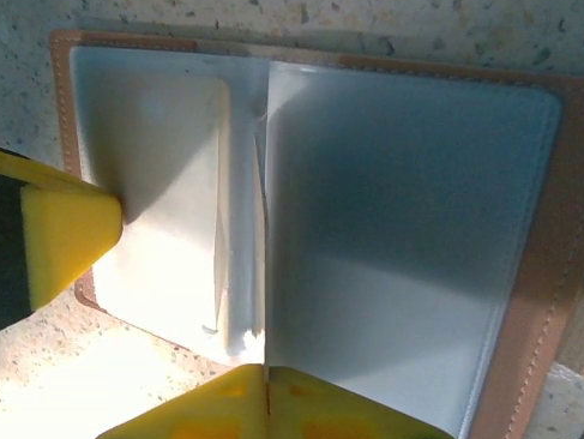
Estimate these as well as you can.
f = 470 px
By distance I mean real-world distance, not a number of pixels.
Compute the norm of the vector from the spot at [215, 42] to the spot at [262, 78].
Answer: 1.9 cm.
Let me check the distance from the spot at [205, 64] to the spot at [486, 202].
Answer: 7.8 cm.
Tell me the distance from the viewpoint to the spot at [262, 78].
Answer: 12.1 cm.
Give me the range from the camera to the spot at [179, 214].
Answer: 14.5 cm.
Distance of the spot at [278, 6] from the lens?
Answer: 11.5 cm.
